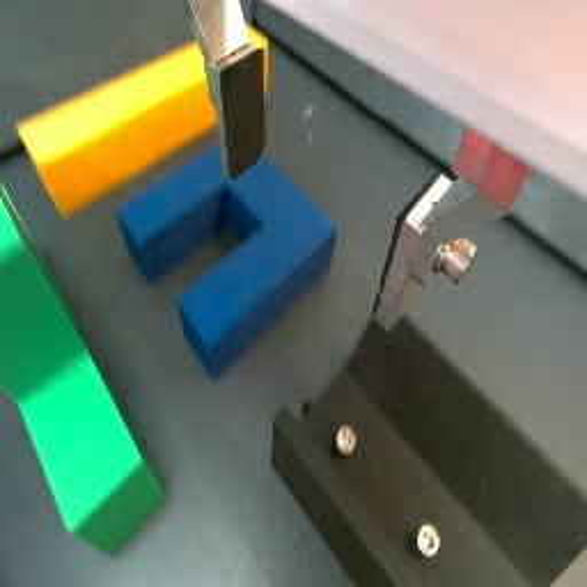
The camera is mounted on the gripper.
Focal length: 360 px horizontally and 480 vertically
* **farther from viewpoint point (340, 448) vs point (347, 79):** point (347, 79)
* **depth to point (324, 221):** 229mm
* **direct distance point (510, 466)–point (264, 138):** 167mm
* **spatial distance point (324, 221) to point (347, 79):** 171mm
